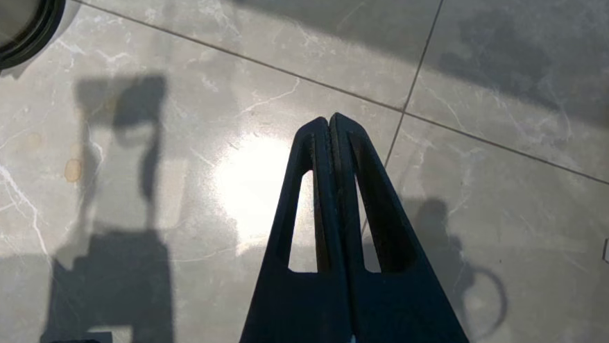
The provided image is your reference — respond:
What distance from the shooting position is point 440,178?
619 millimetres

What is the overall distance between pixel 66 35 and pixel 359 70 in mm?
448

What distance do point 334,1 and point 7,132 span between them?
20.85 inches

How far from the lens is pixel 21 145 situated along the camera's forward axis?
0.644 m

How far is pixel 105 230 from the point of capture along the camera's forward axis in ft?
2.073

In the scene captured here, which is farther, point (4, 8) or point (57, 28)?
point (57, 28)

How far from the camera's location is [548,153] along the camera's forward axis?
0.617 m

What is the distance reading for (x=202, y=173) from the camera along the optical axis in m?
0.633

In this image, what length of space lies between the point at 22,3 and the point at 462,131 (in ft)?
2.117

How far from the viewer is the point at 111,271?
0.628 m

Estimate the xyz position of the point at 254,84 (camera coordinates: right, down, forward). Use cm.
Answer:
(-7.3, -12.7, 63.7)

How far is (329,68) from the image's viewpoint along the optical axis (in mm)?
634

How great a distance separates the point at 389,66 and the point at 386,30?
0.054m

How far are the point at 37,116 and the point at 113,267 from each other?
0.254m

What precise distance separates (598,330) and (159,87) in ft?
2.286

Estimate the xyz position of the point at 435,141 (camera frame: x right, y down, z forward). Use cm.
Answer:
(18.4, -4.3, 62.2)

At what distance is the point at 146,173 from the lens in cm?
63.5

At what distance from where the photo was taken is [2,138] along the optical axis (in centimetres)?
64.6

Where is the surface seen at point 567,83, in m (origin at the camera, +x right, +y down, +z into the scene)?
(0.370, -0.124, 0.621)
